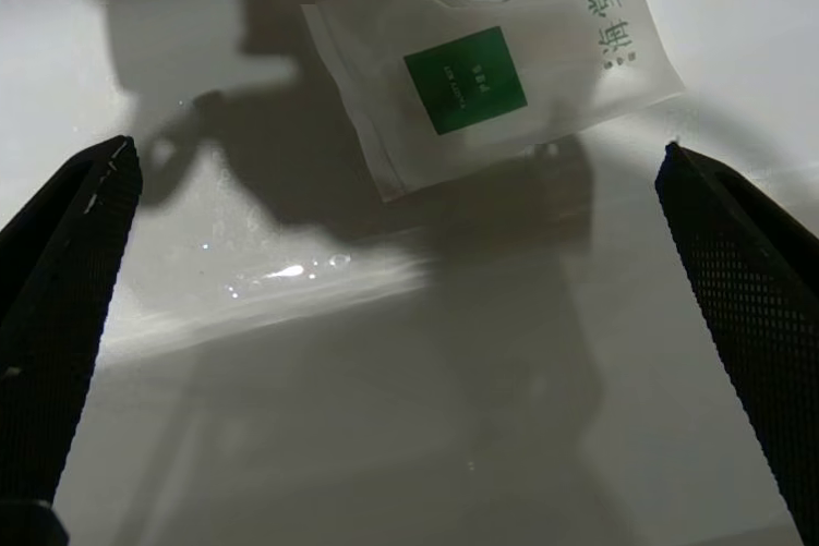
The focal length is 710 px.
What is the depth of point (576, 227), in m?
0.238
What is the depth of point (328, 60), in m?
0.211
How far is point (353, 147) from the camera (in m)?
0.224
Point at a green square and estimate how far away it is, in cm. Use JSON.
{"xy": [464, 74], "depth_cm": 20.1}
